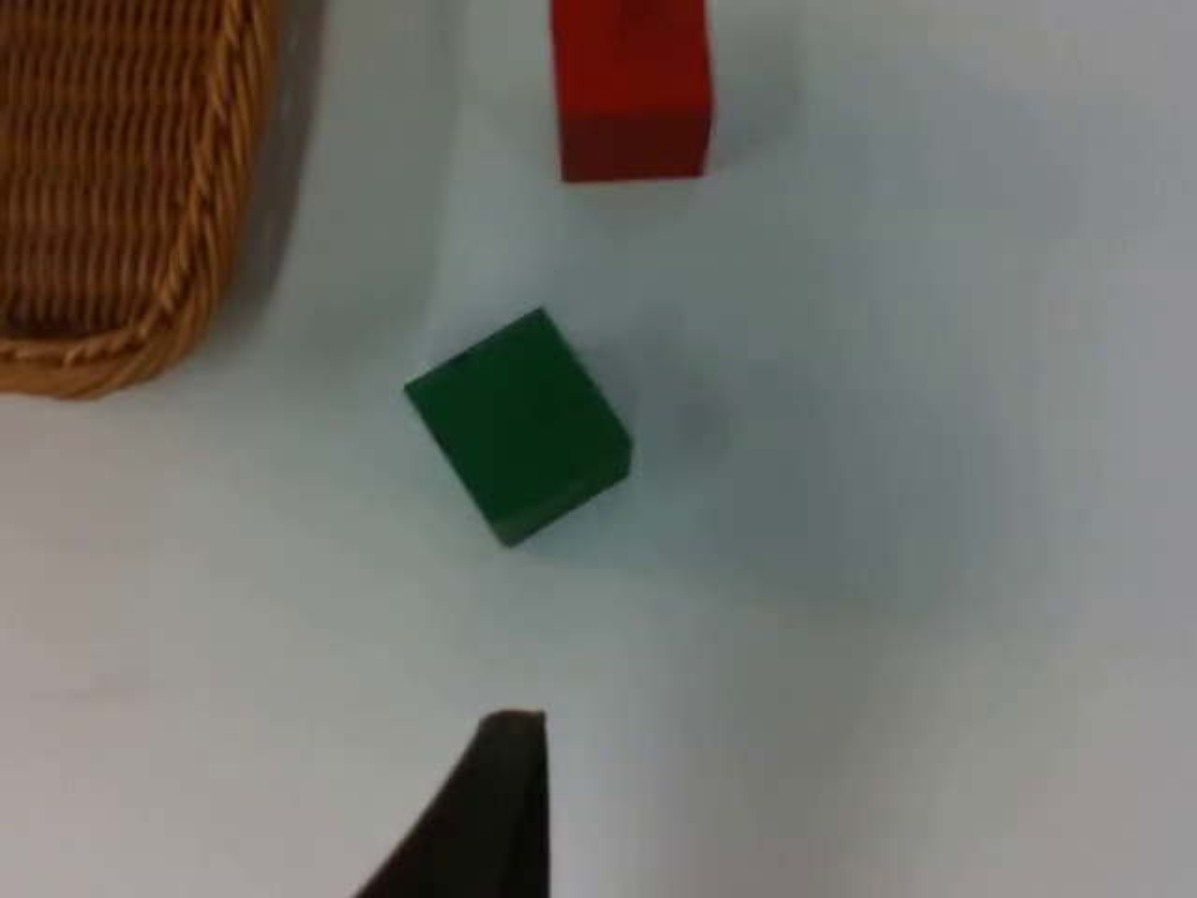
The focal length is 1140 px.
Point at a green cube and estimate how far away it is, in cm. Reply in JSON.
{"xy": [519, 427], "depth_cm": 33.0}
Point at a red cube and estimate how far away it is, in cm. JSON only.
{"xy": [633, 85], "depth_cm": 35.3}
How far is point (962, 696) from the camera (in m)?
0.360
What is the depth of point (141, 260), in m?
0.377
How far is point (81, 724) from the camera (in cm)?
35.6
